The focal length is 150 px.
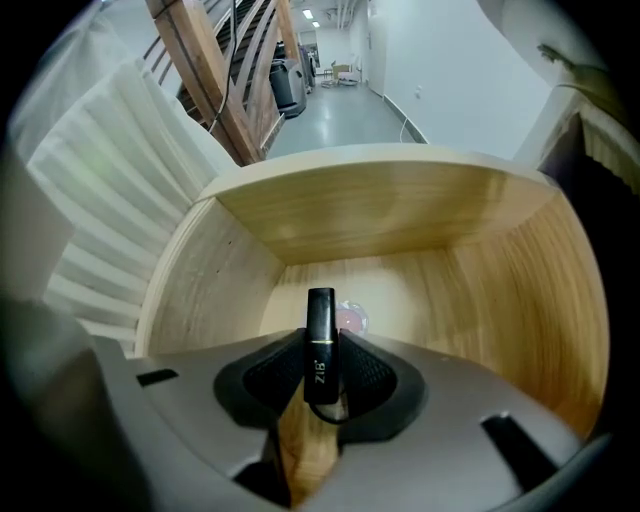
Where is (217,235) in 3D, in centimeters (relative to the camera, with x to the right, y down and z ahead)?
(-5.7, -1.1, 7.1)

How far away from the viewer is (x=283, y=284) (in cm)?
14.6

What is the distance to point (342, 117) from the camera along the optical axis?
133.2cm

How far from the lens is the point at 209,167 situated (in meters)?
0.062

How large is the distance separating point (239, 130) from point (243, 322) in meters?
0.954

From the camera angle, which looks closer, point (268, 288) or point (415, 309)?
point (415, 309)

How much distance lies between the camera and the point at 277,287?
14.5 cm

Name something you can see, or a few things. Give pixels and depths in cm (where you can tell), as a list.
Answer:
- white ribbed pedestal (99, 210)
- slim black makeup tube (320, 346): 10.2 cm
- pale wooden open-topped box (215, 286): 7.7 cm

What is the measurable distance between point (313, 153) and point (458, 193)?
82 mm

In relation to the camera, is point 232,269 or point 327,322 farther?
point 327,322

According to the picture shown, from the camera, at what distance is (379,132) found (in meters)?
1.151

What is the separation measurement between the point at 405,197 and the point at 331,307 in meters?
0.092

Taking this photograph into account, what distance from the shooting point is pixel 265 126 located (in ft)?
3.501

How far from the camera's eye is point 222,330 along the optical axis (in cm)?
8.4

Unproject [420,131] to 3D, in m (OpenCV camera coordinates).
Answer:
(0.838, -1.082, 0.956)

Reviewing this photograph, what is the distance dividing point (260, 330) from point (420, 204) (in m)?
0.163

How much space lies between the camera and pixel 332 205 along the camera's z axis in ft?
0.250

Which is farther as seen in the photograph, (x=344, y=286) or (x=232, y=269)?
(x=344, y=286)
